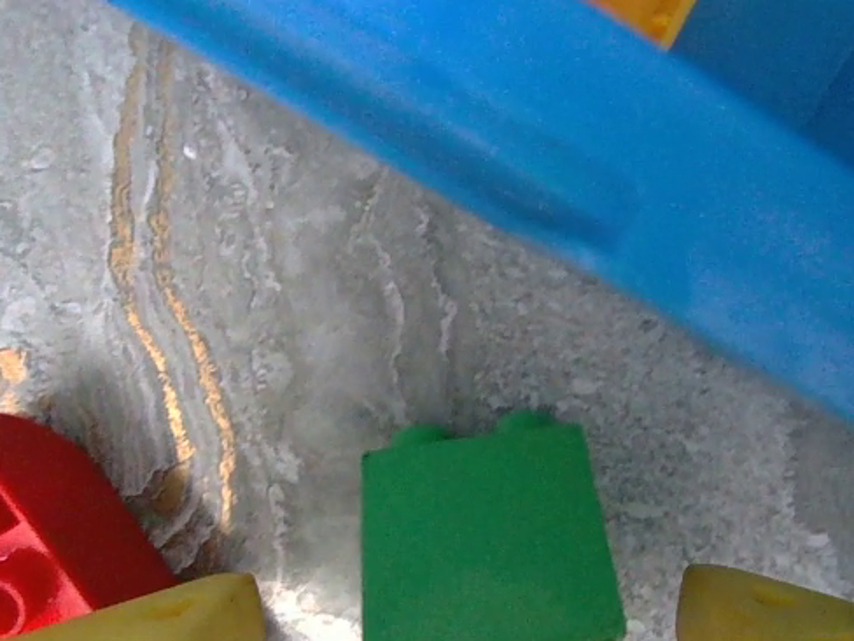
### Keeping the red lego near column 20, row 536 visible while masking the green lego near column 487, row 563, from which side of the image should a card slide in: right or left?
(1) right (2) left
(1) right

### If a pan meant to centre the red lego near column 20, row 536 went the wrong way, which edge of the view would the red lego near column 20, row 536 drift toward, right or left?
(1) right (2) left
(2) left

